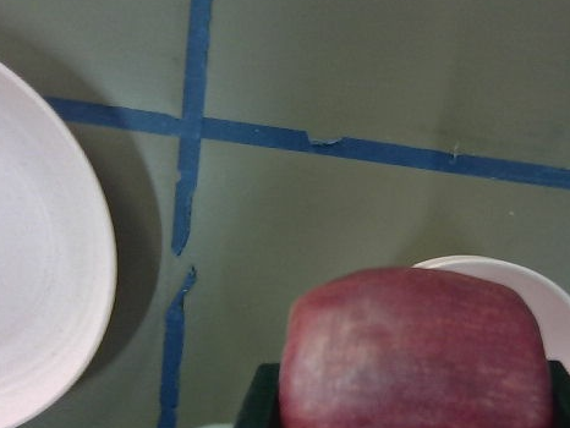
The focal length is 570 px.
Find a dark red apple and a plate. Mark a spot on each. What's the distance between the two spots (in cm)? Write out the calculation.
Dark red apple: at (415, 396), depth ≈ 12.2 cm
Plate: at (40, 254), depth ≈ 27.5 cm
Gap in the image plane ≈ 17.0 cm
Depth gap = 27.5 - 12.2 = 15.3 cm
Total distance = sqrt(gap in the image plane^2 + depth gap^2) = sqrt(17.0^2 + 15.3^2) = 22.9 cm
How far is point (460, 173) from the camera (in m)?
0.28
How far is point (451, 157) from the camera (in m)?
0.28
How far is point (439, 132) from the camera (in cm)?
27.2
